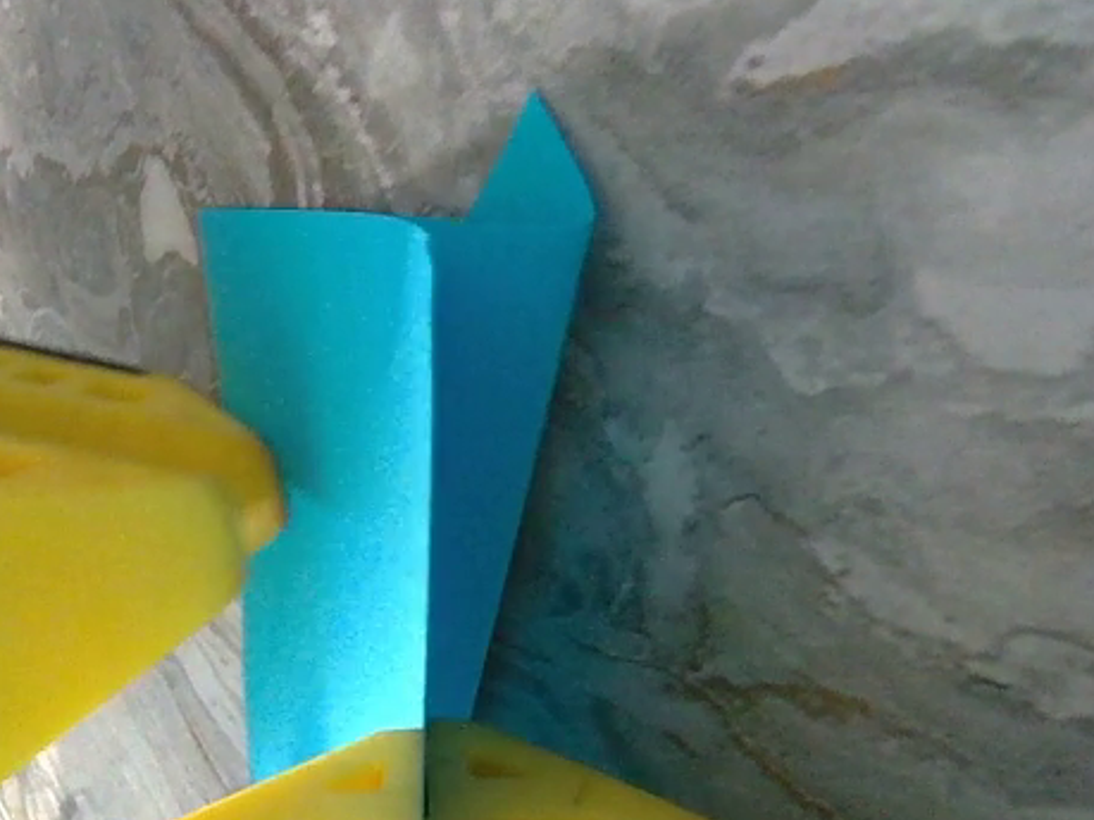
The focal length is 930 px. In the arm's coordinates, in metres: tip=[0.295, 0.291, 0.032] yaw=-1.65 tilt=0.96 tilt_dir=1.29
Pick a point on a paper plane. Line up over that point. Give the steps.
Paper plane: pixel (342, 463)
Going straight down, the gripper lands at: (538, 717)
Error right in the image ~ -0.025 m
Error up in the image ~ 0.024 m
Image right, in the arm's axes = (cos(yaw), sin(yaw)) = (cos(-1.65), sin(-1.65)) = (-0.079, -0.997)
Image up, in the arm's axes = (-sin(yaw), cos(yaw)) = (0.997, -0.079)
Move = error right * image right + error up * image up = -0.025 * (-0.079, -0.997) + 0.024 * (0.997, -0.079) = (0.026, 0.023) m
New position = tip + move = (0.295, 0.291) + (0.026, 0.023) = (0.321, 0.314) m
Length of the move = sqrt(0.026**2 + 0.023**2) = 0.035 m
Lined up before moving (within 0.02 m)? 0.035 >= 0.02, so no
